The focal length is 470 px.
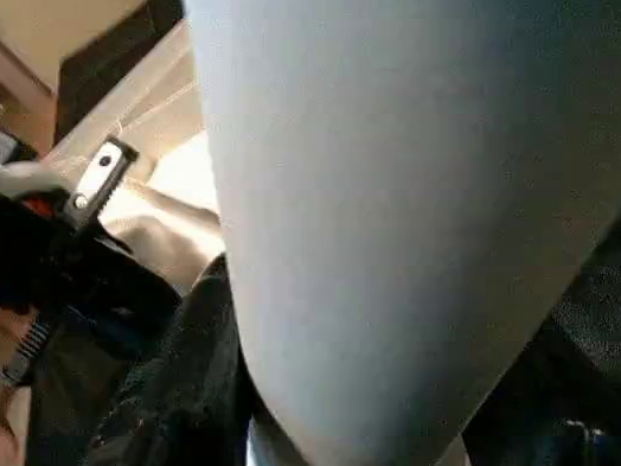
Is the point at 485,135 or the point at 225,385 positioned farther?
the point at 225,385

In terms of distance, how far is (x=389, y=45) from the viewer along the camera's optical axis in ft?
0.124

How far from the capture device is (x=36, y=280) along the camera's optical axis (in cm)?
21.2

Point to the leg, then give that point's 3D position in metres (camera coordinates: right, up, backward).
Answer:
(386,180), at (0.007, 0.005, -0.045)

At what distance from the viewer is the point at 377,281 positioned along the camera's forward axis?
52mm

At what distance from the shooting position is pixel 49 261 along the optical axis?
21.1 cm

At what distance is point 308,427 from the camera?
0.246 ft

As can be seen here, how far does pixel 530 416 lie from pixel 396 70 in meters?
0.057

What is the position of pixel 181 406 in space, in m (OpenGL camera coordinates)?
(-0.017, -0.024, -0.064)

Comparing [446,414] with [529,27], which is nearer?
[529,27]

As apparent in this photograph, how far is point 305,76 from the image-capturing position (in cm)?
4.1

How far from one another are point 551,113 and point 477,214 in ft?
0.037

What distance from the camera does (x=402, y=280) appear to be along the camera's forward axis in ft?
0.170

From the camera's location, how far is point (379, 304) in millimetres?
55

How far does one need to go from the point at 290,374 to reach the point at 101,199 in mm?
185

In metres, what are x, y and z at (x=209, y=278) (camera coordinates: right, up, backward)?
(-0.019, -0.008, -0.087)

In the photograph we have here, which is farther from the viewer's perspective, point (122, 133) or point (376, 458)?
point (122, 133)
